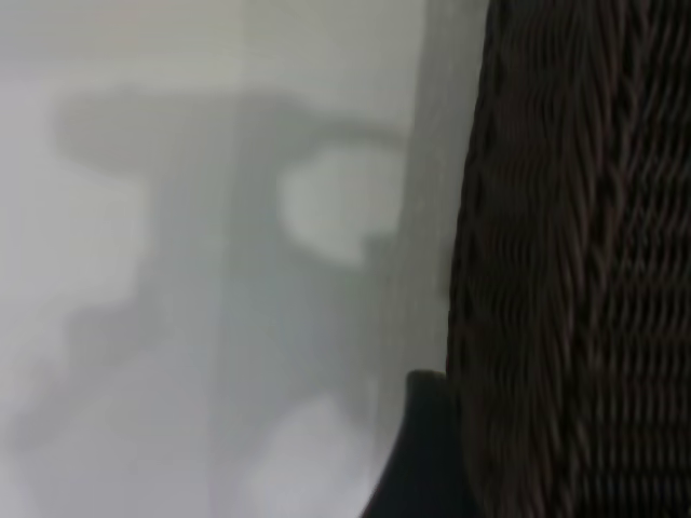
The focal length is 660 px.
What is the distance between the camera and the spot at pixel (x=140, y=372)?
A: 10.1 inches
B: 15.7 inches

A

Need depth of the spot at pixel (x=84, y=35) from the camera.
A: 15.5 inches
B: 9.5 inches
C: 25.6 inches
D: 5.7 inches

B

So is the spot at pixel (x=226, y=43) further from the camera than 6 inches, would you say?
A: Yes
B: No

A

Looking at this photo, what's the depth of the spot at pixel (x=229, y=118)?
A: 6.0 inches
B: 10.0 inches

B

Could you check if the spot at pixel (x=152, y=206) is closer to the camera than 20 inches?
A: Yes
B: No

A

